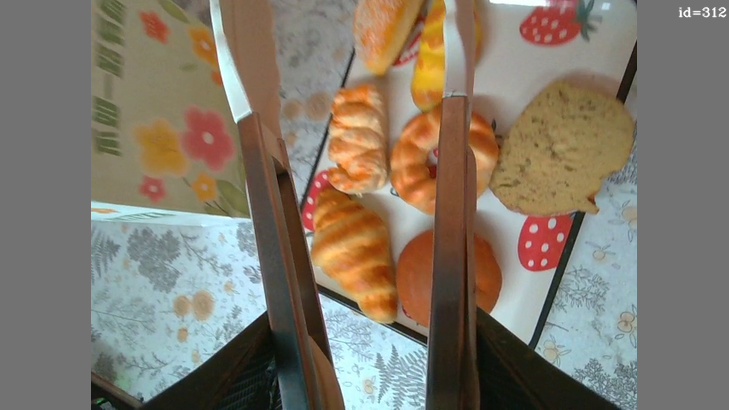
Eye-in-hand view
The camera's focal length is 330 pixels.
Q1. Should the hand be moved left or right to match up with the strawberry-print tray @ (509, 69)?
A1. right

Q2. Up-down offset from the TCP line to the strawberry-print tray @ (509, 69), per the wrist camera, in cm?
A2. up by 4.7

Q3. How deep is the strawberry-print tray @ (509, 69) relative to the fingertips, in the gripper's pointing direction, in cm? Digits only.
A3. 27.6

